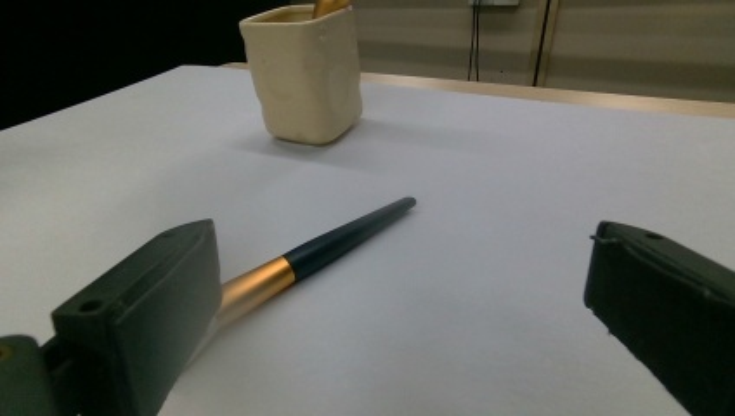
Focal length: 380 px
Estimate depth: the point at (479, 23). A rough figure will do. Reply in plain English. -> Looks like 135cm.
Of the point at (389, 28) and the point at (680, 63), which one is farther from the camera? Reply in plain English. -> The point at (389, 28) is further.
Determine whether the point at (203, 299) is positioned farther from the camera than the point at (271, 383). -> No
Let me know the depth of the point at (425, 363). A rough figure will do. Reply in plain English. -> I'd estimate 17cm.
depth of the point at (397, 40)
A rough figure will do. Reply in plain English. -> I'd estimate 152cm.
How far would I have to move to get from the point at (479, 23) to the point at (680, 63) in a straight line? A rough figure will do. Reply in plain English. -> About 64cm, straight-line.
